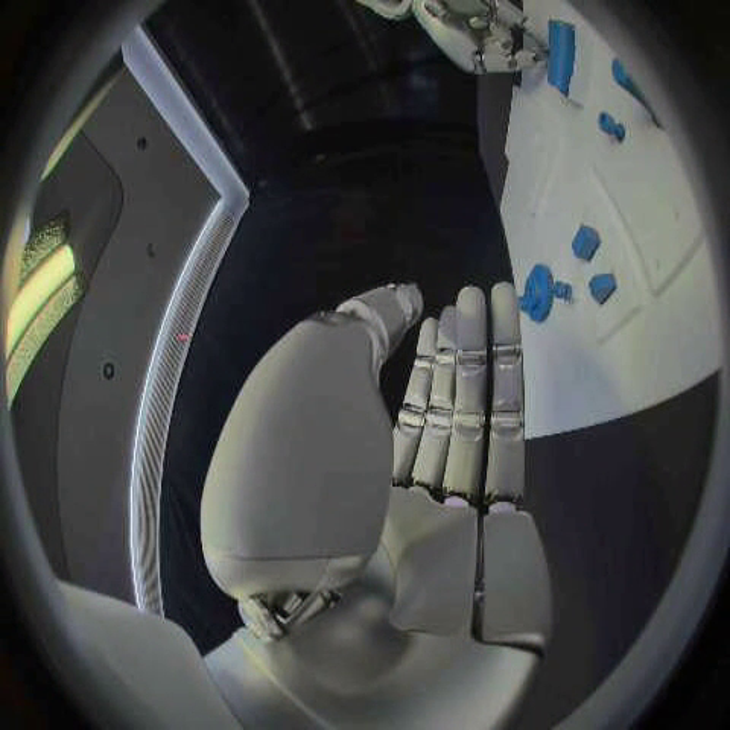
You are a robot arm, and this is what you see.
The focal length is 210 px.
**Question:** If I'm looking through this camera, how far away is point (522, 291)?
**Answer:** 25 cm

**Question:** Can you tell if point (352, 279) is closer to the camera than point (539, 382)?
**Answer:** no

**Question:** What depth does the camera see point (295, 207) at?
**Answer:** 111 cm

